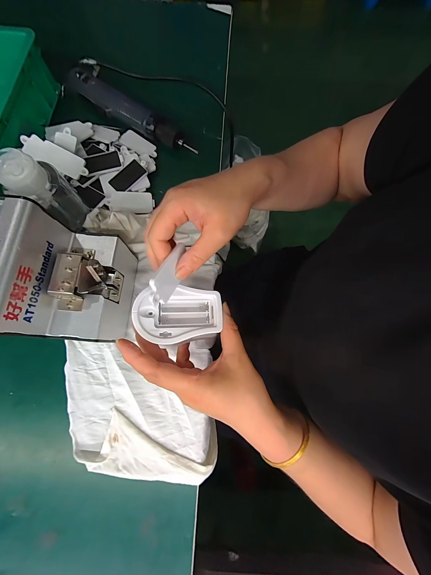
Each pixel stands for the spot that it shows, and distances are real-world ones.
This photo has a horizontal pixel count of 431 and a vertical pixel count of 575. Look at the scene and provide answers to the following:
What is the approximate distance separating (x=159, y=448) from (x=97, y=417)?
0.090m

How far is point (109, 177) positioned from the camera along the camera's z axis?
0.351 m

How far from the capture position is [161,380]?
19.8 centimetres

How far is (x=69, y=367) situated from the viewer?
1.008 feet

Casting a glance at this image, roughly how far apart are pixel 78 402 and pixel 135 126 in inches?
17.23

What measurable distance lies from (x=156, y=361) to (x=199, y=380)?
0.042m

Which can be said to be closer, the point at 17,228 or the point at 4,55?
the point at 17,228

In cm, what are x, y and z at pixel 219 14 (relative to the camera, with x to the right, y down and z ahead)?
(0.9, -58.2, 48.0)

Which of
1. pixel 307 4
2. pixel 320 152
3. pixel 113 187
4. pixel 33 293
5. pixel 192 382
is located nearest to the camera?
pixel 192 382

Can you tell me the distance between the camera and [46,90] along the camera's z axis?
38.3 cm

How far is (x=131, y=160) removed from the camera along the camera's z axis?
35.5 cm

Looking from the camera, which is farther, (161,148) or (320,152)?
(161,148)

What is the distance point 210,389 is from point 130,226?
0.233 metres

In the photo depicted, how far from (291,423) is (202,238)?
0.208 meters

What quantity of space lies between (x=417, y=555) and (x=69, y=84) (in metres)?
0.719

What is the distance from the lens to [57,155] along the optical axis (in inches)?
12.83

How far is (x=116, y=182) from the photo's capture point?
352 millimetres

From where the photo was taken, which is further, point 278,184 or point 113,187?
point 113,187

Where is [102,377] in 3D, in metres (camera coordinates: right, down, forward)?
(-0.154, 0.123, 0.305)

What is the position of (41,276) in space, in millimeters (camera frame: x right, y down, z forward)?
(-178, -12, 230)

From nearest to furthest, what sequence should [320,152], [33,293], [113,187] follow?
[33,293] < [320,152] < [113,187]

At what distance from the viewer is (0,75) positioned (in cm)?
38.2

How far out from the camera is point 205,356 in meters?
0.316
